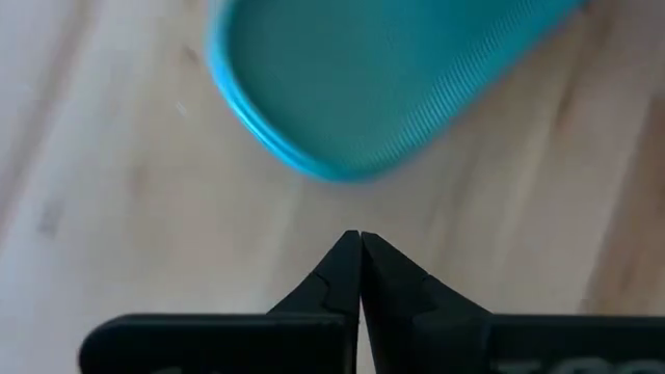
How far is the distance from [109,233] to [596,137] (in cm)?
19.9

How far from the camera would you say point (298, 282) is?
0.414 feet

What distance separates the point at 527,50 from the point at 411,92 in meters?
0.058

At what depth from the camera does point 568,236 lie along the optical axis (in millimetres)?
145

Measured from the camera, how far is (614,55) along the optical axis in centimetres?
14.7

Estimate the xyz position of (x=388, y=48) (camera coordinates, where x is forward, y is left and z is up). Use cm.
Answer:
(12.5, -2.0, 5.3)

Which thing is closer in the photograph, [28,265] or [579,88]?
[28,265]

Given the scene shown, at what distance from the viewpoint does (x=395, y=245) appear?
132mm

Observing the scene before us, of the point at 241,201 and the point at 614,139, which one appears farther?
the point at 614,139

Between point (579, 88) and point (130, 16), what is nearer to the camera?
point (130, 16)

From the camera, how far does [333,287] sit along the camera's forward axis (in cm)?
6.8

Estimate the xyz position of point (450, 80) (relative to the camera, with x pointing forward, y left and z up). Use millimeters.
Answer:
(130, -45, 43)

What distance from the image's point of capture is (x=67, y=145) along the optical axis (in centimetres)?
11.2

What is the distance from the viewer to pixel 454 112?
0.134m

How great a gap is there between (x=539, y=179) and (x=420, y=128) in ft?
0.197

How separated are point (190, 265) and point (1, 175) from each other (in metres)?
0.067

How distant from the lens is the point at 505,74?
13.8 cm
